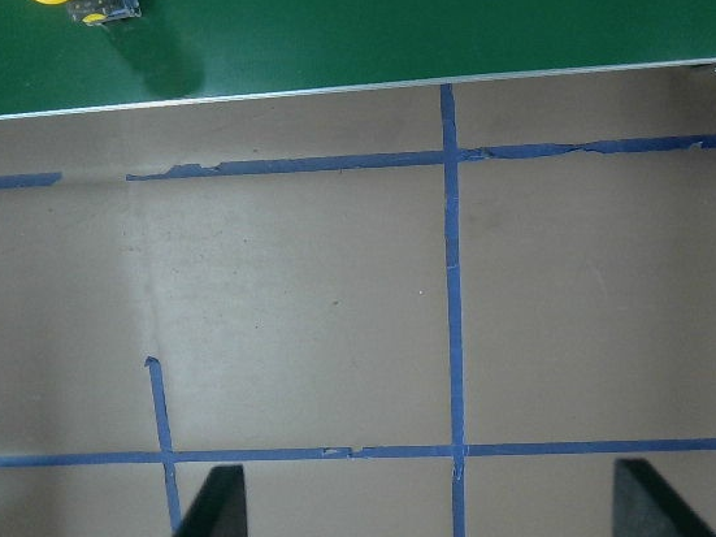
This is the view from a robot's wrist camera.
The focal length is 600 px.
(1) What is the true 3D distance from the spot at pixel x=37, y=384 to the spot at pixel x=464, y=446? Roughly is fine. Spell it out.
Solution: fourteen inches
(2) Distance of the spot at pixel x=464, y=446 from the lens? Roughly is fine. Spell it out.
Solution: twenty inches
(3) Please report the distance between the lens and the spot at pixel x=66, y=380. Roughly is fine. Spell it out.
Solution: twenty inches
(4) What's the camera's distance to the spot at pixel x=517, y=371? Roughly is fine. Spell it out.
Solution: nineteen inches
(5) Along the viewing direction, how far away is the spot at pixel x=364, y=346? Roughly is fine. Spell it out.
Solution: nineteen inches
(6) What is the true 3D distance from the spot at pixel x=517, y=371 to the spot at pixel x=66, y=380? Roughly is fine. Spell it out.
Solution: fifteen inches
(7) Estimate the real-world distance between the spot at pixel x=360, y=499 and the spot at pixel x=364, y=346. Roughly is fine. Spell it out.
Solution: five inches
(8) What's the camera depth reading for the spot at pixel x=360, y=499? Roughly is fine. Spell it out.
Solution: twenty inches
